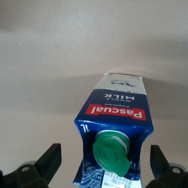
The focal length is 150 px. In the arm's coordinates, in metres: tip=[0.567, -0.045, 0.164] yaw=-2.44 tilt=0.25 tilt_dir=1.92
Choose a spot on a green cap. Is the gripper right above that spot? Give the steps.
Green cap: pixel (109, 154)
Going straight down, the gripper lands at: (106, 153)
Error right in the image ≈ 0.009 m
Error up in the image ≈ 0.028 m
Image right, in the arm's axes = (cos(yaw), sin(yaw)) = (cos(-2.44), sin(-2.44)) = (-0.764, -0.645)
Image up, in the arm's axes = (-sin(yaw), cos(yaw)) = (0.645, -0.764)
Move = error right × image right + error up × image up = 0.009 × (-0.764, -0.645) + 0.028 × (0.645, -0.764) = (0.011, -0.027) m
New position = tip + move = (0.567, -0.045) + (0.011, -0.027) = (0.578, -0.072) m
Distance to move = √(0.011² + (-0.027)²) = 0.029 m
Lined up (within 0.02 m)? 0.029 ≥ 0.02, so no
